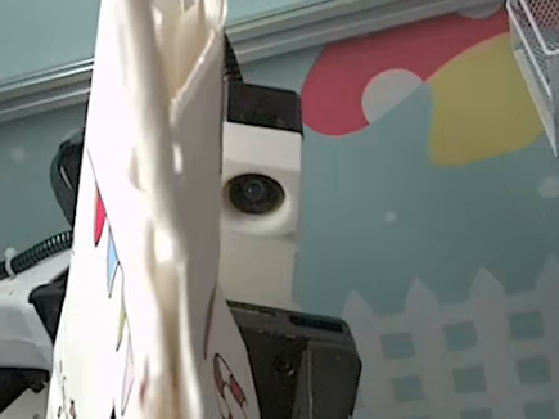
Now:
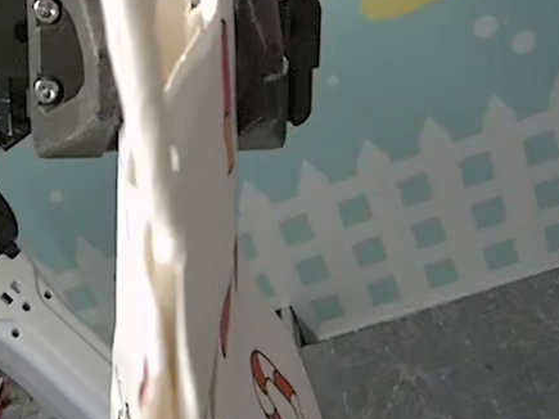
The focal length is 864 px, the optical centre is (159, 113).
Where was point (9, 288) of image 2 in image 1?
moved
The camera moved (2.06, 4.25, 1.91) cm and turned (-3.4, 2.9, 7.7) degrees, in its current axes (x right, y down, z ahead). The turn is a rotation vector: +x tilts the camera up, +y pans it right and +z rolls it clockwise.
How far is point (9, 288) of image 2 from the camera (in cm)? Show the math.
In image 1: it moved, so can't triangulate
Depth ~ 58.5 cm
